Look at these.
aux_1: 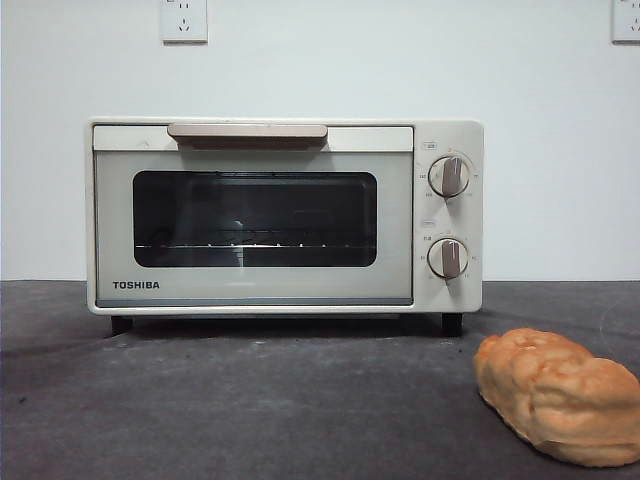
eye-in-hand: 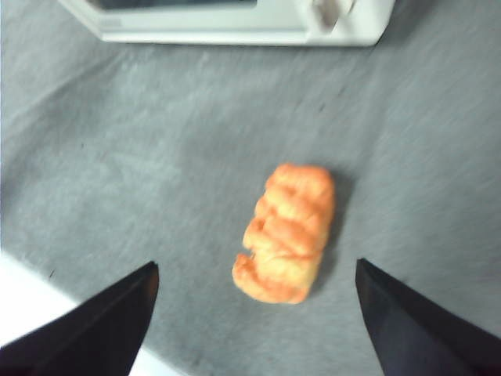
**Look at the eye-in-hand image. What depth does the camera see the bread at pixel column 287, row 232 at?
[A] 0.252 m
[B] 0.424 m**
[A]

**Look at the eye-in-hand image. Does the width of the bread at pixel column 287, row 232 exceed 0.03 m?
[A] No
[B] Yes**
[B]

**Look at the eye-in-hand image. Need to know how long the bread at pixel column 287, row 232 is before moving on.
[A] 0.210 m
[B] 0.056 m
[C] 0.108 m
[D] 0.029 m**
[C]

